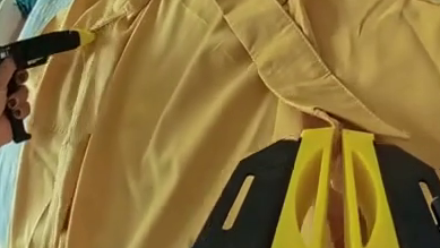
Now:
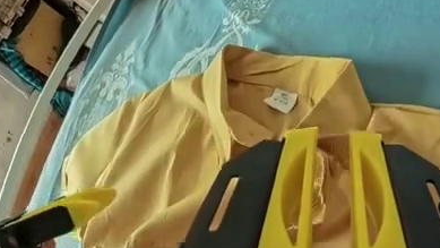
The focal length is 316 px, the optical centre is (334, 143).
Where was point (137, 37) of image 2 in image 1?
out of view
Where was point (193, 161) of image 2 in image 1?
[150, 20]
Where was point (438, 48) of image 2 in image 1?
out of view
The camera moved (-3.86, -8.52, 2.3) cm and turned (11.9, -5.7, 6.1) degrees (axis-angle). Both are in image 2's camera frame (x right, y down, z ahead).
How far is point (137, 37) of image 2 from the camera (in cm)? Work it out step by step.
Match in image 1: out of view, so can't triangulate
Depth ~ 68.2 cm
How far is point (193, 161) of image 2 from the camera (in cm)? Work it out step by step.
Match in image 1: (150, 20)
Lens distortion: too large to triangulate
Depth ~ 40.8 cm
